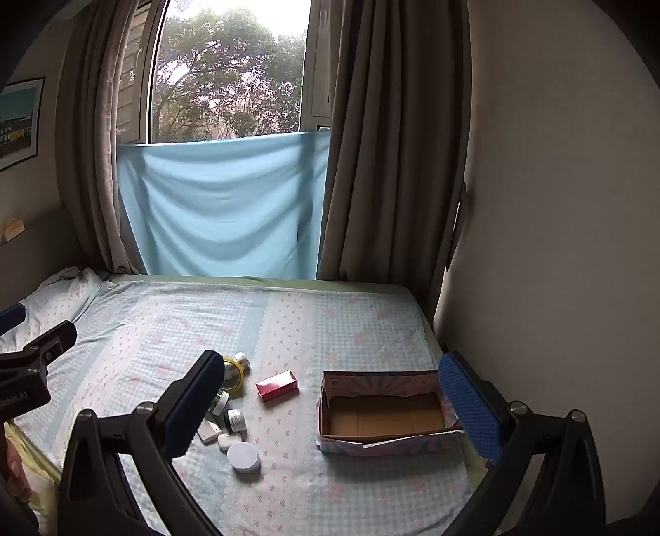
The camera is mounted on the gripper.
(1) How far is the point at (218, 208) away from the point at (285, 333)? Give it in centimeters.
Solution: 75.5
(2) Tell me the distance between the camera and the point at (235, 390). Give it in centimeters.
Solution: 59.6
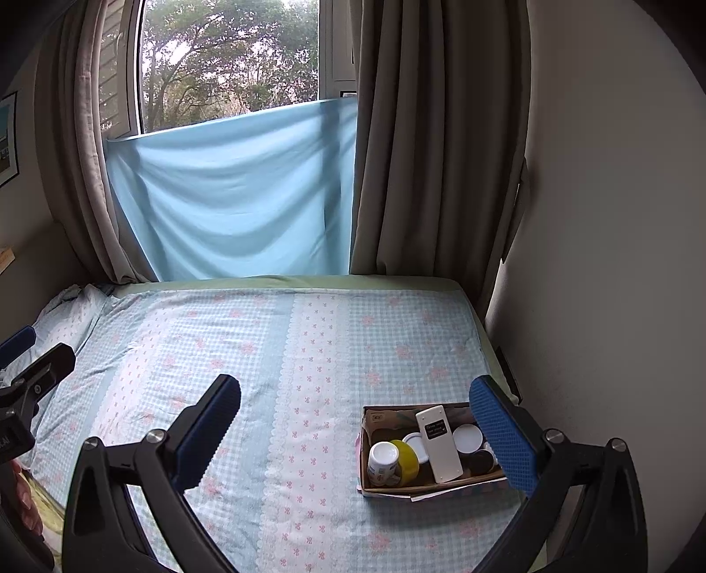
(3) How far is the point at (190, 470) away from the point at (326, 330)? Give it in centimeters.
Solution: 72.6
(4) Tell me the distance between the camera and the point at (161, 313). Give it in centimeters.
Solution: 83.2
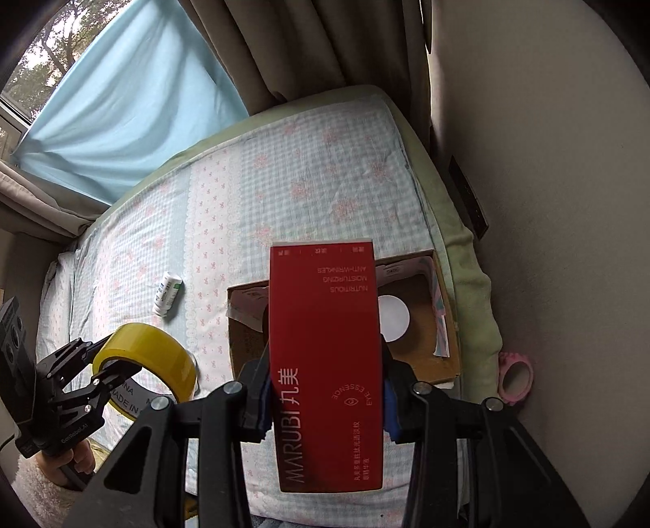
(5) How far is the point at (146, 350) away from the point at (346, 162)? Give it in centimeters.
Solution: 48.8
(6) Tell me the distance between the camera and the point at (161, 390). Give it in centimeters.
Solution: 48.9
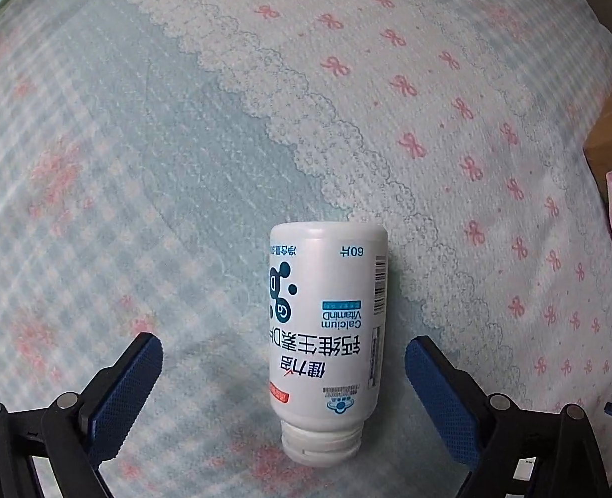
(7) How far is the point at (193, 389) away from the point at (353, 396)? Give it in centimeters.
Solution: 8.5
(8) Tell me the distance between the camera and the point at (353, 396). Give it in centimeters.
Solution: 10.7
